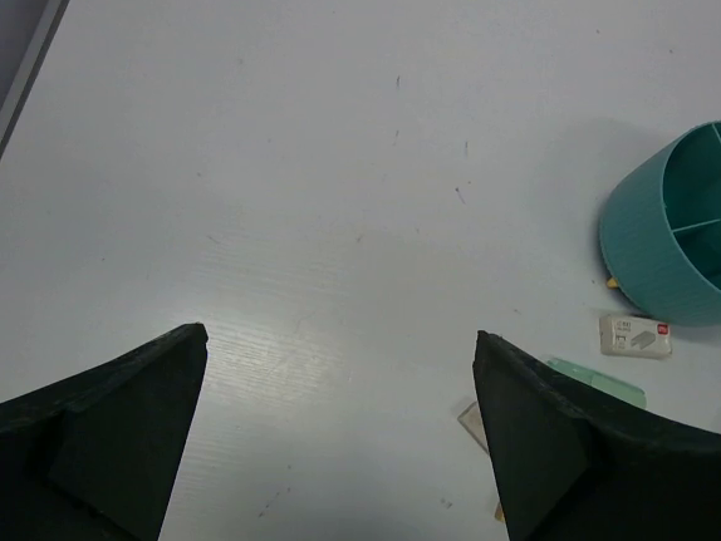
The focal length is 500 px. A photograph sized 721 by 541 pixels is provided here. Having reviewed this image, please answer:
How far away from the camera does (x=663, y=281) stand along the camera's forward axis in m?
0.358

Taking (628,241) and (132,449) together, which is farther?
(628,241)

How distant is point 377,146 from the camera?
1.417 feet

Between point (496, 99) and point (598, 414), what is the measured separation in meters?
0.432

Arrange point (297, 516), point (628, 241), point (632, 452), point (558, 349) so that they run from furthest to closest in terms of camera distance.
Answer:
point (558, 349) > point (628, 241) > point (297, 516) > point (632, 452)

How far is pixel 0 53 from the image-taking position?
43.3cm

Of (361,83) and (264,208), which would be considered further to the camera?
(361,83)

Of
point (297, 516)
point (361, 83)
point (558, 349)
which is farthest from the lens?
point (361, 83)

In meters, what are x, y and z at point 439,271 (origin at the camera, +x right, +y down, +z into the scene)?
(0.065, 0.001, 0.407)

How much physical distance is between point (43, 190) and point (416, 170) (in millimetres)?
301

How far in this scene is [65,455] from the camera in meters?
0.079

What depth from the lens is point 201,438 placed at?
1.138 feet

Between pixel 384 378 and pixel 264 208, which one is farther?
pixel 264 208

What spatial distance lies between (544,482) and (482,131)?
1.325 ft

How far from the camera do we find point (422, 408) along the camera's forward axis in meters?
0.374

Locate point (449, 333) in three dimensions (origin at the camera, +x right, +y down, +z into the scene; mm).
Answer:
(71, 50, 394)

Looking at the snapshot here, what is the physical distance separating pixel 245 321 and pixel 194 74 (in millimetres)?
222

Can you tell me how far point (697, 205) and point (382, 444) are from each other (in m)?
0.294

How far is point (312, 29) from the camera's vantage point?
45.7 centimetres

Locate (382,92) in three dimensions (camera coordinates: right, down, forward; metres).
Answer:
(0.020, -0.160, 0.448)

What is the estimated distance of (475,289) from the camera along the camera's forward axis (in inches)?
16.03

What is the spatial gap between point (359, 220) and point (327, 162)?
0.191ft

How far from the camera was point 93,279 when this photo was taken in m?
0.367
